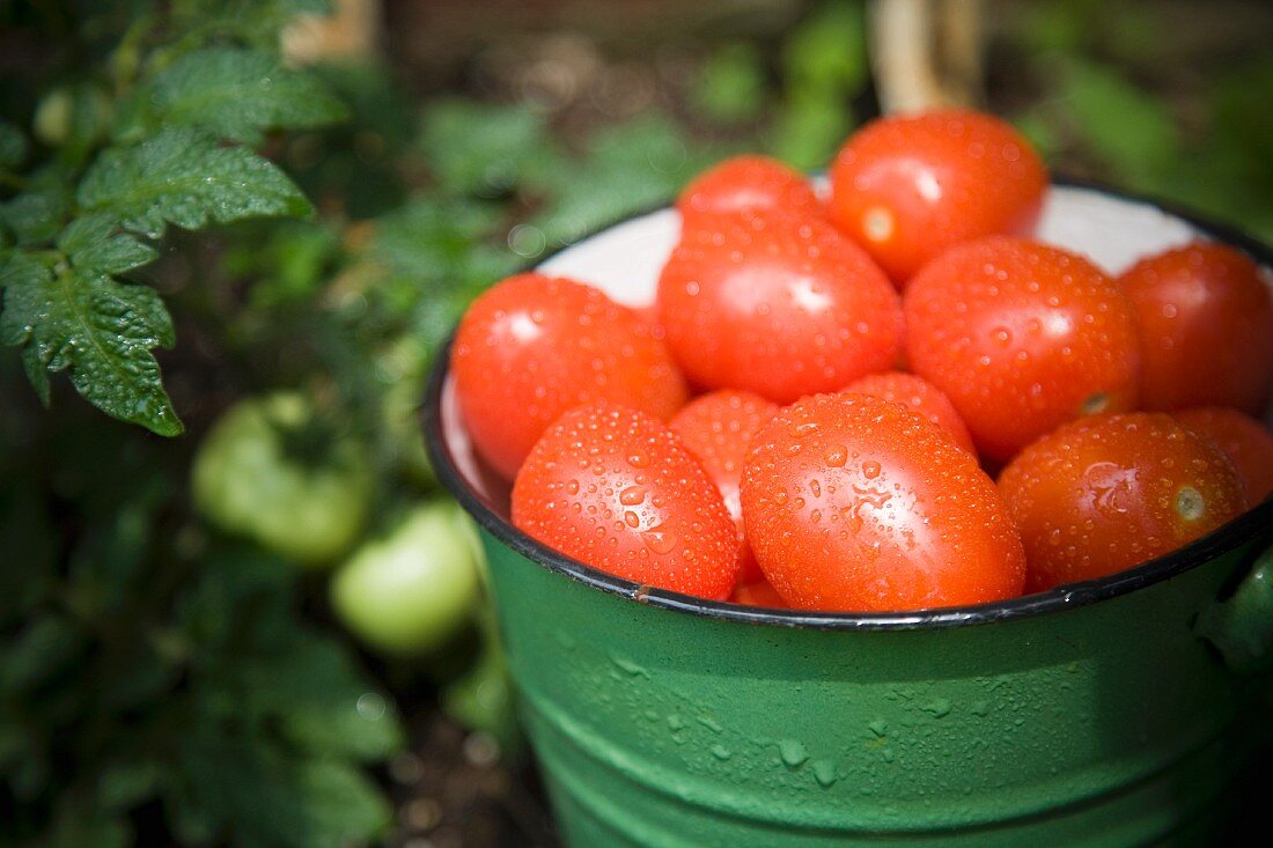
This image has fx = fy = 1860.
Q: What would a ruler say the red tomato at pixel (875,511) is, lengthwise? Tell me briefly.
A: Around 2.4 inches, longest side.
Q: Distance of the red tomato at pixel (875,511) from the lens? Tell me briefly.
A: Maybe 14.9 inches.
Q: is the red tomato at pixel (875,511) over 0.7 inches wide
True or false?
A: true
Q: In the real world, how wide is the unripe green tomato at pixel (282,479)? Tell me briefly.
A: Around 1.8 inches across.
